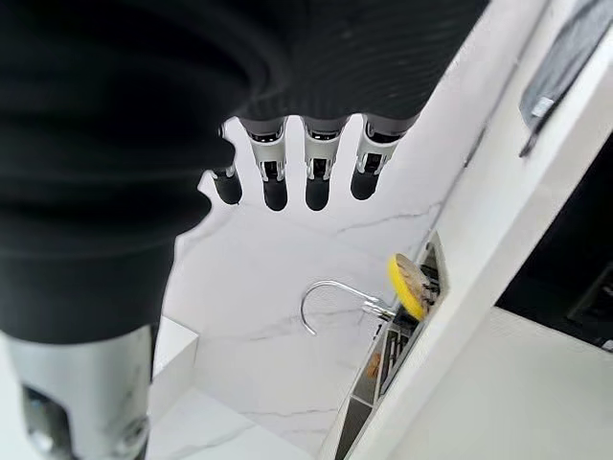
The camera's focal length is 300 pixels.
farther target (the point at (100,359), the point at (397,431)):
The point at (397,431).
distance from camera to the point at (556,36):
52.2 centimetres.
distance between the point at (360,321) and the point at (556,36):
94.9 centimetres.
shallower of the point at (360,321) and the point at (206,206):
The point at (206,206).
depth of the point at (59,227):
5.8 centimetres.
